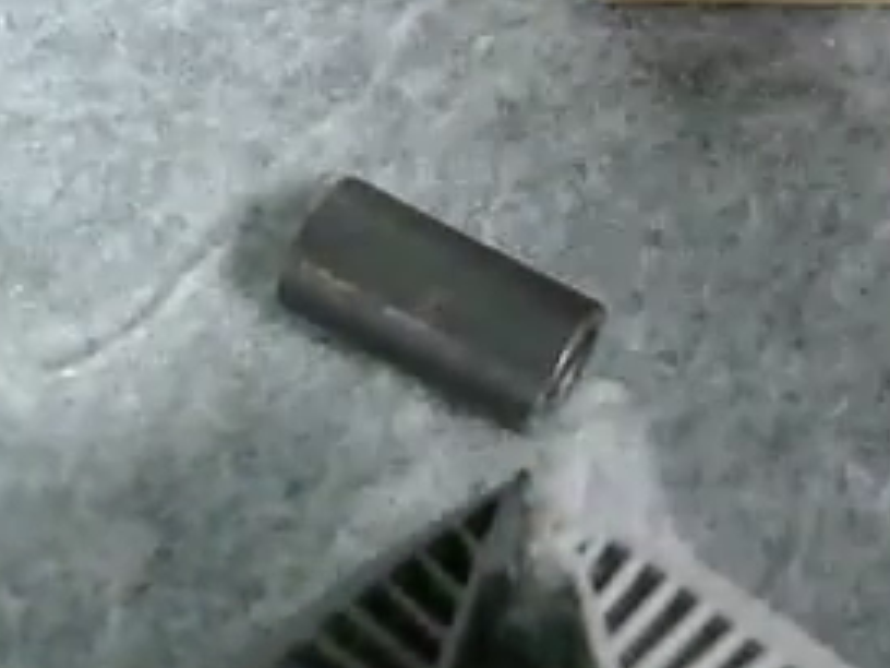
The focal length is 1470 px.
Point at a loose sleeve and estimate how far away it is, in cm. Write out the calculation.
Pixel: (446, 302)
Edges: (295, 232), (574, 375)
Size in the image = √((574 - 295)² + (375 - 232)²) = 314 px
Actual size ≈ 3.5 cm
Depth = focal length · actual size / size in the image = 1470 · 3.5 / 314 = 16.4 cm
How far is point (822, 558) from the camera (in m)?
0.168
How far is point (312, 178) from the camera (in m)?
0.180
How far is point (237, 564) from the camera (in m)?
0.167
